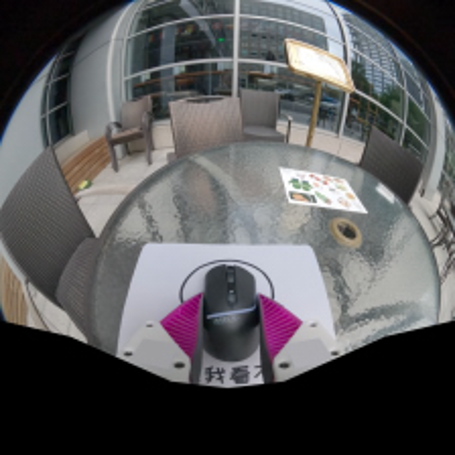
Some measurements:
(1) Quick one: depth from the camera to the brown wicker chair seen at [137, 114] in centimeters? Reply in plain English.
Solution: About 198.6 cm from the camera.
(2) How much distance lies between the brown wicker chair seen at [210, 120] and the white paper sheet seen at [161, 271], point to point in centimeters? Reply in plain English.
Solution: Best guess: 111.0 cm.
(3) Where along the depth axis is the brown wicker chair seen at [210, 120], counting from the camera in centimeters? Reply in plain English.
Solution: It's roughly 103.2 cm from the lens.
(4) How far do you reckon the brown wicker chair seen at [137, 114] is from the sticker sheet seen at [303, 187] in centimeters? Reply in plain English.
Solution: It's about 272.6 cm.
